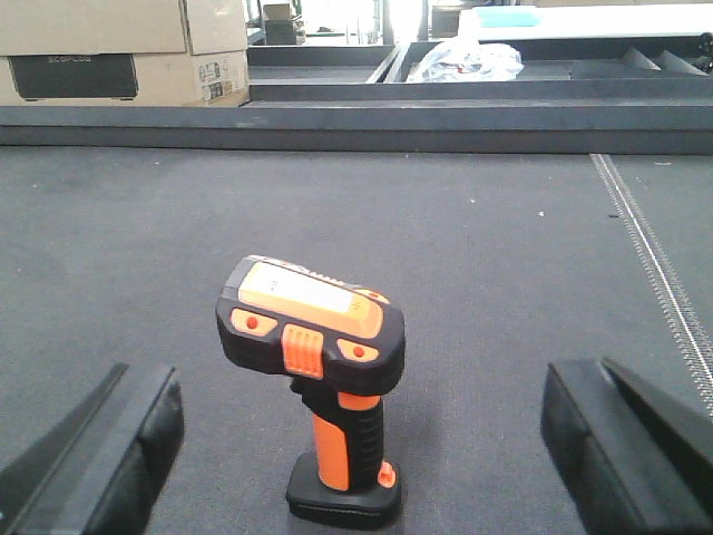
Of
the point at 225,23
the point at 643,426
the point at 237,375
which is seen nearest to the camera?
the point at 643,426

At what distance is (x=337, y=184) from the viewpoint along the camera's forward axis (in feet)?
2.756

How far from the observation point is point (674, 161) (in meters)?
0.836

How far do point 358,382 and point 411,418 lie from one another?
0.582ft

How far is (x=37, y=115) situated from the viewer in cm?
101.7

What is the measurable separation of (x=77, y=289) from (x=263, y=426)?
0.324 meters

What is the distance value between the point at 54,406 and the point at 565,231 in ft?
1.891

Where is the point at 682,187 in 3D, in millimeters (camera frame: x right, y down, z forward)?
(441, -86, 760)

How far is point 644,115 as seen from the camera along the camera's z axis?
83.6 cm

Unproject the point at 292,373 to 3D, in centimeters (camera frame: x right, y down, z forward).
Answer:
(-3.5, 6.5, 29.1)

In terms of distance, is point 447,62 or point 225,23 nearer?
point 225,23

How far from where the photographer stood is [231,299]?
289mm

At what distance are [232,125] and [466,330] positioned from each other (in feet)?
2.021

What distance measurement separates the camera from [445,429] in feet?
1.416

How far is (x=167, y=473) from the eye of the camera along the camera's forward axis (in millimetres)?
104

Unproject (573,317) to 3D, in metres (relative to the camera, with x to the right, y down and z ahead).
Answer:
(0.209, 0.065, 0.540)

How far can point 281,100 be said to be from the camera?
1.207 metres

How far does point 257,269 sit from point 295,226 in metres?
0.427

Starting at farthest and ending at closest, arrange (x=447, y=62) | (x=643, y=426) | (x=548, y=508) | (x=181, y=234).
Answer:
1. (x=447, y=62)
2. (x=181, y=234)
3. (x=548, y=508)
4. (x=643, y=426)

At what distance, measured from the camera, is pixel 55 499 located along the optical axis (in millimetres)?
74

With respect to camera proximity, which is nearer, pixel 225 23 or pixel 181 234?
pixel 181 234

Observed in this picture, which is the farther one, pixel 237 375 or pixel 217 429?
pixel 237 375

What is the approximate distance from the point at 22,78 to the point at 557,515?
3.582 feet
